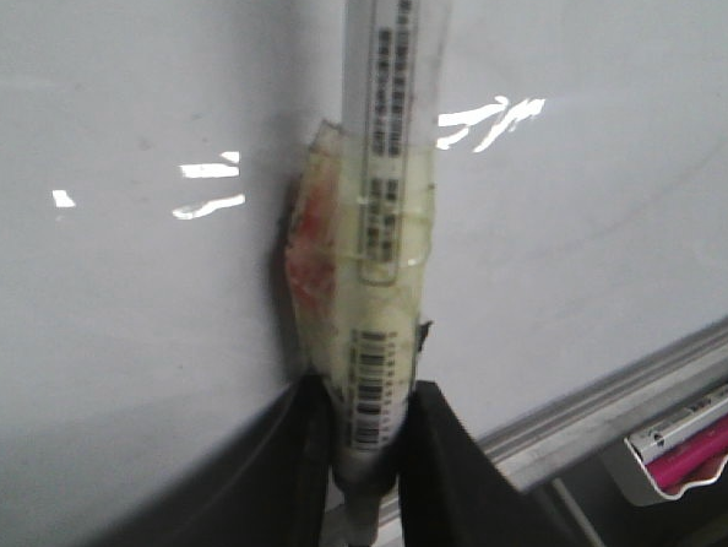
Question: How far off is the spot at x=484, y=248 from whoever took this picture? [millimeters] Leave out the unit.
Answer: 136

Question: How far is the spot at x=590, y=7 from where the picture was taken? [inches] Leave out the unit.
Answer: 5

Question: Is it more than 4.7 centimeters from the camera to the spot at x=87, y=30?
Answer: yes

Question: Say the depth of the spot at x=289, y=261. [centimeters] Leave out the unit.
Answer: 10

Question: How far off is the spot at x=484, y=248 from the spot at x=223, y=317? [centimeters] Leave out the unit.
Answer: 6

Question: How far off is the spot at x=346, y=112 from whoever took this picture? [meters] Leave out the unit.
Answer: 0.08

